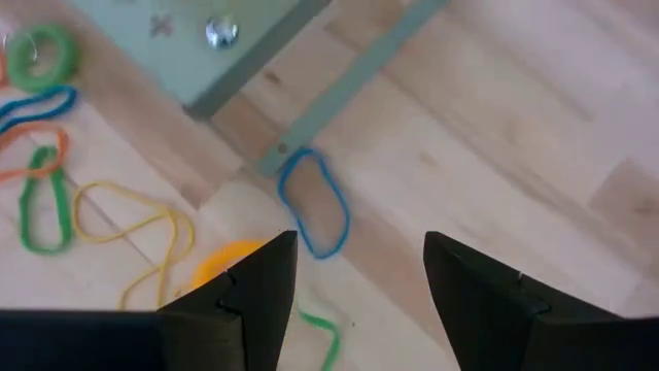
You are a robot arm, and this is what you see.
How far does the camera sit from the surface at (x=510, y=284)?
(A) 6.8 cm
(B) 4.4 cm
Answer:
(A) 6.8 cm
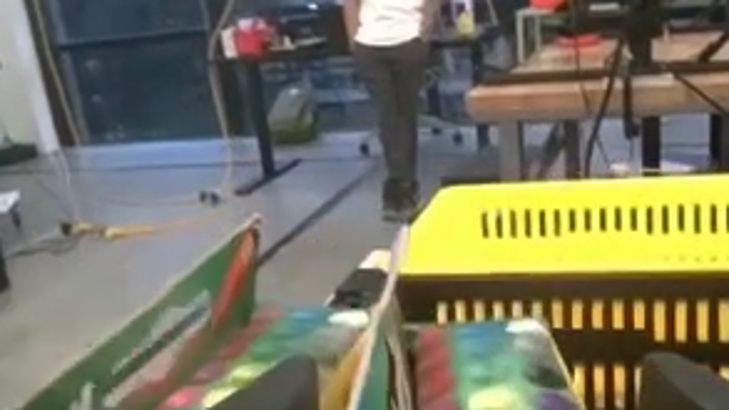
How far does the camera sit from the surface at (x=13, y=269)?
(A) 632.7 cm
(B) 389.0 cm
Answer:
(B) 389.0 cm
